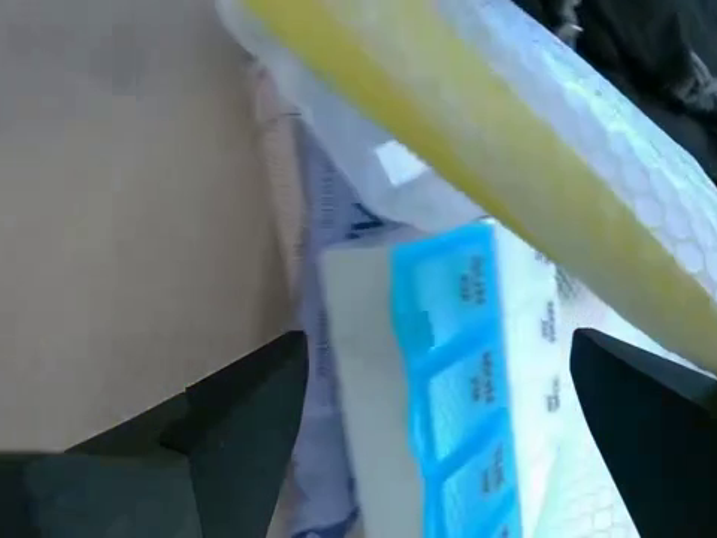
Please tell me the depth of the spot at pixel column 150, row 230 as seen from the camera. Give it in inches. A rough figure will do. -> Around 5 inches.
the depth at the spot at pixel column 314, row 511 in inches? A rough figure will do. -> 6 inches or so.
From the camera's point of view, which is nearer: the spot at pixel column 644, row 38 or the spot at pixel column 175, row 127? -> The spot at pixel column 175, row 127 is closer.
